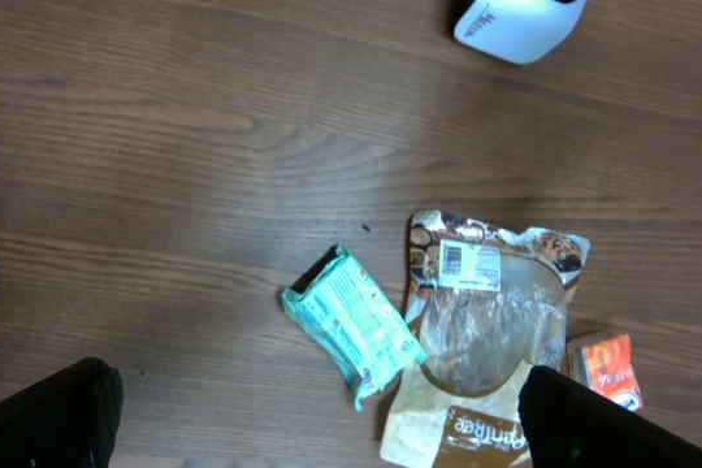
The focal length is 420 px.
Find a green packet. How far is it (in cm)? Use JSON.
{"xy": [343, 312], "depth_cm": 33.9}
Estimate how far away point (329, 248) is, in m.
0.37
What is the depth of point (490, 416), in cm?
33.6
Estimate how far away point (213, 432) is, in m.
0.34
